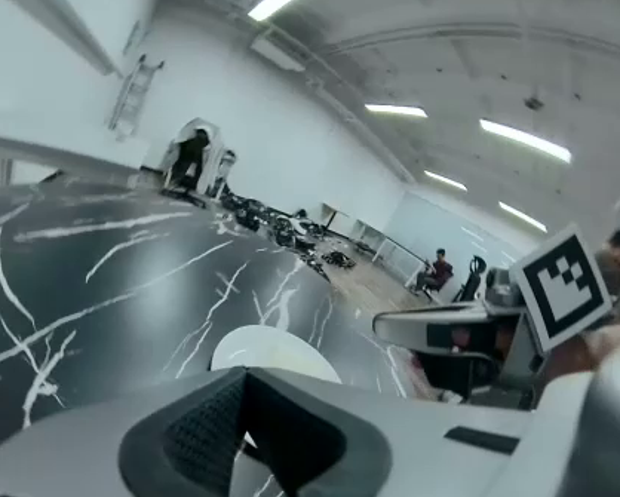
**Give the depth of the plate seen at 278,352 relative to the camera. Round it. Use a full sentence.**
The estimated depth of the plate seen at 278,352 from the camera is 21 centimeters.

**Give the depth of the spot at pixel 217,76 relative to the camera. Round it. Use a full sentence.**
The estimated depth of the spot at pixel 217,76 from the camera is 295 centimeters.

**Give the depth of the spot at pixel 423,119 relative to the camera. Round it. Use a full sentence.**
The estimated depth of the spot at pixel 423,119 from the camera is 420 centimeters.

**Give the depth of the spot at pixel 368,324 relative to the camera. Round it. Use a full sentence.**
The estimated depth of the spot at pixel 368,324 from the camera is 41 centimeters.

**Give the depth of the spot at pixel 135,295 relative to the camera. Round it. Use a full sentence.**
The estimated depth of the spot at pixel 135,295 from the camera is 17 centimeters.

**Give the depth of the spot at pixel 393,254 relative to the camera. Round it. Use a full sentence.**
The estimated depth of the spot at pixel 393,254 from the camera is 548 centimeters.

